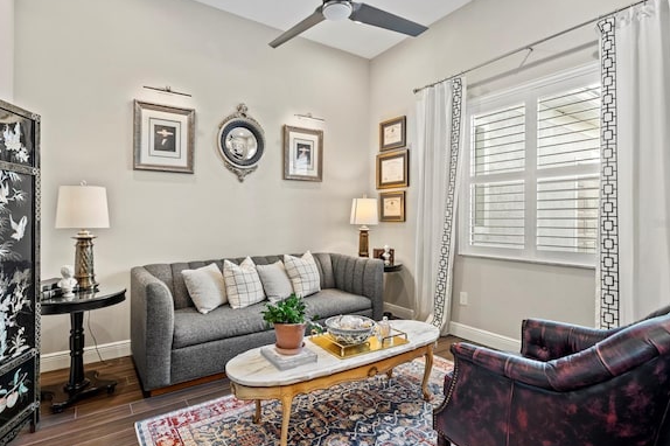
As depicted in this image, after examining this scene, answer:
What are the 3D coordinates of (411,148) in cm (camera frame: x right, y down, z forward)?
(87, -84, 423)

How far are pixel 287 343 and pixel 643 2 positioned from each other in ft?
9.98

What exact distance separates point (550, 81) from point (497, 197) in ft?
3.39

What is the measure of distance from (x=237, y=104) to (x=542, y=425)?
3509mm

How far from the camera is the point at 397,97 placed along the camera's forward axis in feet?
14.4

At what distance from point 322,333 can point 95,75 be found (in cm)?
277

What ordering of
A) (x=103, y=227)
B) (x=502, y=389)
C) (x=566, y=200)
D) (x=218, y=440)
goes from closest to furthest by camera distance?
(x=502, y=389) < (x=218, y=440) < (x=103, y=227) < (x=566, y=200)

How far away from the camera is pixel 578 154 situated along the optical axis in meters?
2.91

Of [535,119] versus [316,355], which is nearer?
[316,355]

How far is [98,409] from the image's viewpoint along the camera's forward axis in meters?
2.24

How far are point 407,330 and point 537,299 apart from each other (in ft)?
4.43

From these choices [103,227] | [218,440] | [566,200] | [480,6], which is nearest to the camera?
[218,440]

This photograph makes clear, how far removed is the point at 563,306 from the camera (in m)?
2.92

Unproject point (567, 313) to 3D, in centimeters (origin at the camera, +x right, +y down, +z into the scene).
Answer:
(178, 69, 288)

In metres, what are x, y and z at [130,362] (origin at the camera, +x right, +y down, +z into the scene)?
(-1.71, 1.16, 3.00)

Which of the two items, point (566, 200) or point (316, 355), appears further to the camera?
point (566, 200)

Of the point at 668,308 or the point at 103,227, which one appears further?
the point at 103,227

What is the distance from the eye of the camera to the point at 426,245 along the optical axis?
389 centimetres

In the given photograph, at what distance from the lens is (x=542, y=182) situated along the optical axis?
312cm

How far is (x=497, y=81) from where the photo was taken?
11.2 feet

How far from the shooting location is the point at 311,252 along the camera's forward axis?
13.7ft

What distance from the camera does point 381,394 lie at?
7.99ft

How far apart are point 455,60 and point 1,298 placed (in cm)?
402
